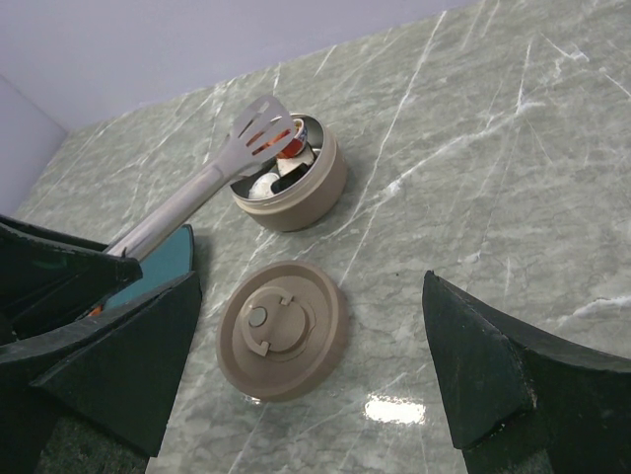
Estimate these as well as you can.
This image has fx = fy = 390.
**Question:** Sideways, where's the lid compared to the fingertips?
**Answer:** 2.7 cm to the left or so.

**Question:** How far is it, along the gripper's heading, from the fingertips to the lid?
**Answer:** About 6.2 cm, forward only.

